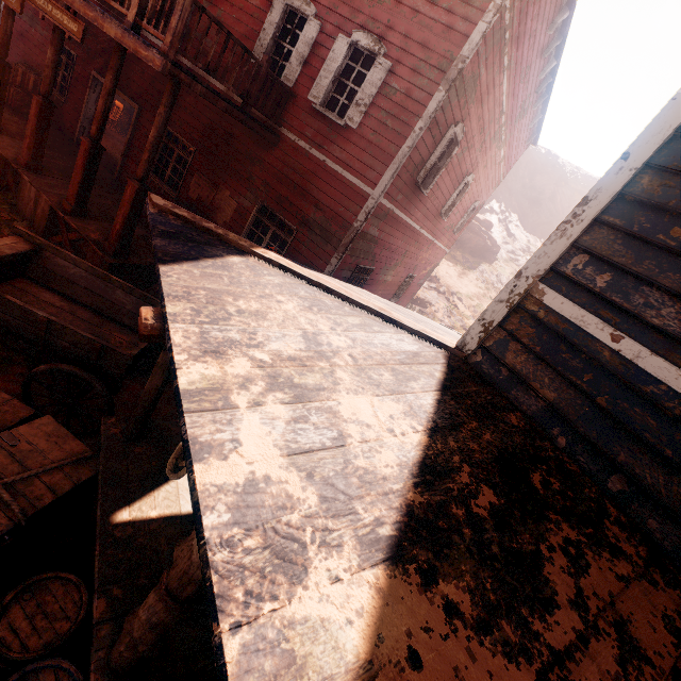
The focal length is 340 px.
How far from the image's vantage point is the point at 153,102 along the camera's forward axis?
32.2ft

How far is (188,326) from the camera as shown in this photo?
1.96m

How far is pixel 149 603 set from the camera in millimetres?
2322

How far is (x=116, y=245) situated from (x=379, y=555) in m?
8.15

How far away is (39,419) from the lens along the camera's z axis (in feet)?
13.1

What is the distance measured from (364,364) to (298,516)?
1.20m

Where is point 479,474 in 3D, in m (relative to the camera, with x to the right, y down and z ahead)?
(0.75, 0.72, 1.84)

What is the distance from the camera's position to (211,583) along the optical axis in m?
1.02

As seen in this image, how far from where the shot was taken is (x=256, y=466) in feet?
4.53

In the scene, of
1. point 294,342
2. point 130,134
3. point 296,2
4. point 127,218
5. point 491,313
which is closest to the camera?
point 294,342

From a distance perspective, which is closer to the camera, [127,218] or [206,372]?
[206,372]

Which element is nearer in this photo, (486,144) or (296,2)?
(296,2)

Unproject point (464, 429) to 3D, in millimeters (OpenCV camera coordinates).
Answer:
(771, 552, 2117)

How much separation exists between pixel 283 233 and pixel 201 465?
8.11 m

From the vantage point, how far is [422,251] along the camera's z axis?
46.1 ft

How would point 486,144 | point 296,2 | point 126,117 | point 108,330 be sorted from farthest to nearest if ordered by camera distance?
point 126,117, point 486,144, point 296,2, point 108,330

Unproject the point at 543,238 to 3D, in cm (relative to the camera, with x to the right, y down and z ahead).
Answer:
(2865, -1436, 4812)

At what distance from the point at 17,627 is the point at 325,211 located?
7.90m

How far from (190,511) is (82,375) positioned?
90.2 inches

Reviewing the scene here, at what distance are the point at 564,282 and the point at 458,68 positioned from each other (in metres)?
6.26

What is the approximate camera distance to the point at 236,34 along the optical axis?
843cm

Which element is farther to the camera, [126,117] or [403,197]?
[126,117]

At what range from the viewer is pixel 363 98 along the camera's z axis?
24.0ft
